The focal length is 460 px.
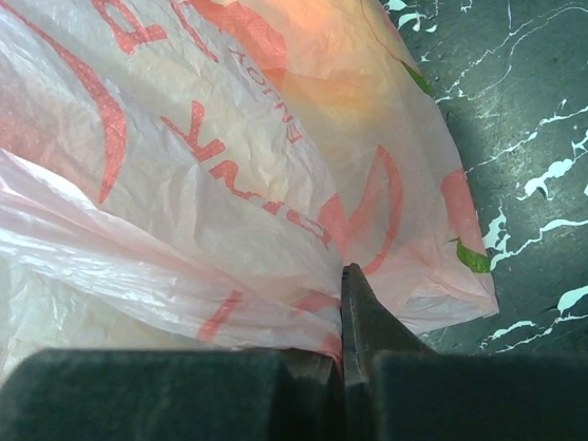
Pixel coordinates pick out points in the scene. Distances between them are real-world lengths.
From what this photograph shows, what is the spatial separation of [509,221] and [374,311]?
0.184 meters

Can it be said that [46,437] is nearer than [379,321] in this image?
Yes

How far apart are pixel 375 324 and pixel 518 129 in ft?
0.639

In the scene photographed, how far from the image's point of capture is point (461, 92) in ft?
0.802

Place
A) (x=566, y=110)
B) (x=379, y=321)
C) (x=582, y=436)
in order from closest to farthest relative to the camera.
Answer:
(x=582, y=436)
(x=379, y=321)
(x=566, y=110)

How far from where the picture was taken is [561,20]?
0.221m

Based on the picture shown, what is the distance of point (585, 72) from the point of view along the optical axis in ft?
0.728

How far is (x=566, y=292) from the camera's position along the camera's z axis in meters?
0.248

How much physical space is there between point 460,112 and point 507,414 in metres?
0.242

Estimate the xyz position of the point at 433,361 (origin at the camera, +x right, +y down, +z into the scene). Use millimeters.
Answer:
(10, 11, 33)

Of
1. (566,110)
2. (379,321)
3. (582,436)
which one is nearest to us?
(582,436)

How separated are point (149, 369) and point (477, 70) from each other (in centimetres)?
25.0

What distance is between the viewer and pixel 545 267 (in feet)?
0.815

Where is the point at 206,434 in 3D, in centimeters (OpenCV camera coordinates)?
(-0.6, 1.4, 3.2)

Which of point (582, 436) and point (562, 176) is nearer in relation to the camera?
point (582, 436)

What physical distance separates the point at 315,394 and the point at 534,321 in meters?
0.257

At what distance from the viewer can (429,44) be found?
245 mm

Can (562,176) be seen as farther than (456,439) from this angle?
Yes

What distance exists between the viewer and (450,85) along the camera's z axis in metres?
0.246

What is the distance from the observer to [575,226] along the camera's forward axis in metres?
0.239

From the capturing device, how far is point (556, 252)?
0.803ft

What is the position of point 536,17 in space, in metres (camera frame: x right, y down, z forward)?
(0.127, -0.107, 0.224)
